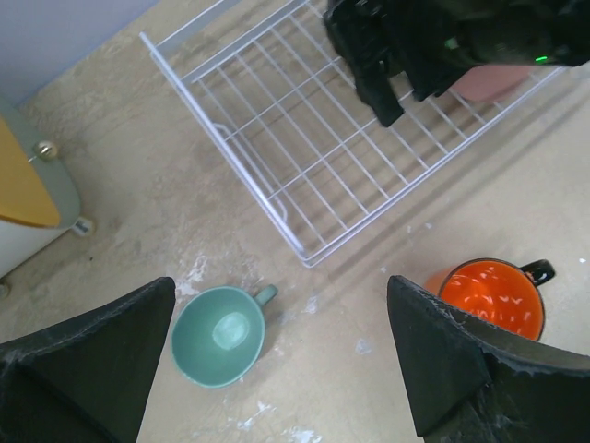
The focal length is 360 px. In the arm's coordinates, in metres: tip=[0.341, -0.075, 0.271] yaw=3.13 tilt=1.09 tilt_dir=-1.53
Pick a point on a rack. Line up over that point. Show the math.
Rack: at (273, 99)
Going straight down, the gripper lands at: (314, 305)
Error right in the image: about -0.047 m
Error up in the image: about 0.251 m
Image right, in the arm's axes = (cos(yaw), sin(yaw)) = (cos(3.13), sin(3.13)) = (-1.000, 0.012)
Image up, in the arm's axes = (-sin(yaw), cos(yaw)) = (-0.012, -1.000)
Move = error right * image right + error up * image up = -0.047 * (-1.000, 0.012) + 0.251 * (-0.012, -1.000) = (0.044, -0.252) m
New position = tip + move = (0.341, -0.075) + (0.044, -0.252) = (0.385, -0.327) m
Length of the move = sqrt(0.044^2 + (-0.252)^2) = 0.256 m
Lined up before the move (within 0.02 m)? 0.256 >= 0.02, so no
